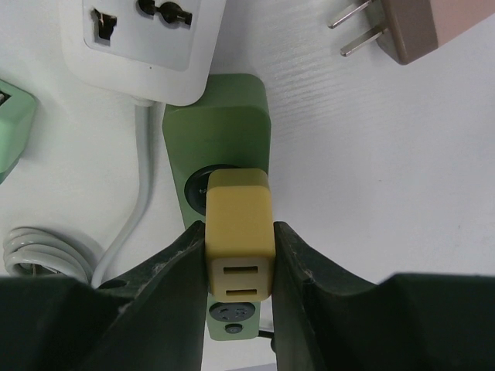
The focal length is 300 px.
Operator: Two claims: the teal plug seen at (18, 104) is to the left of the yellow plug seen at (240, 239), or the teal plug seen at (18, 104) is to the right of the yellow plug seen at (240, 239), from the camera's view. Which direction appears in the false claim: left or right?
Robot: right
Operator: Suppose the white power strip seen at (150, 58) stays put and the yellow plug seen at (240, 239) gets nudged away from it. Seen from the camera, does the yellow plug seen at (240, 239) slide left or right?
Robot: right
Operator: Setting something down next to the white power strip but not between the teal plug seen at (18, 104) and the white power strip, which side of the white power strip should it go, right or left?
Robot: right
